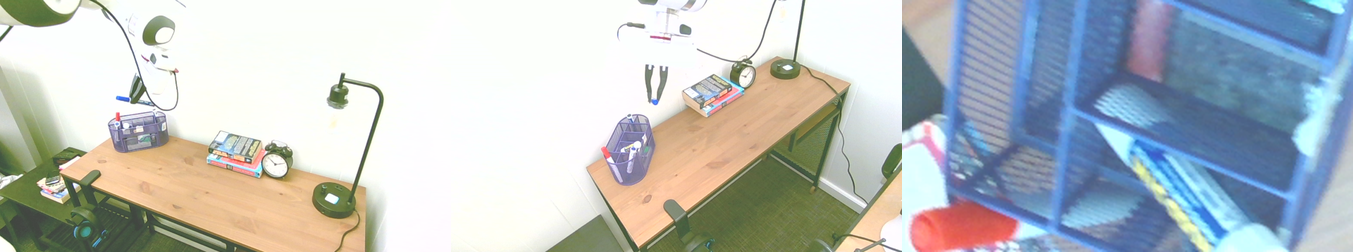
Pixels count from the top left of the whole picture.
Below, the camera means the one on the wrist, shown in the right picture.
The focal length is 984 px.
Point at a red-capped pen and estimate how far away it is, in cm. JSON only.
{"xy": [961, 226], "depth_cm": 30.1}
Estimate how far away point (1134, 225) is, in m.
0.33
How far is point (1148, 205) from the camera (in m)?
0.35
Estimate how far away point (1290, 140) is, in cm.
33.5
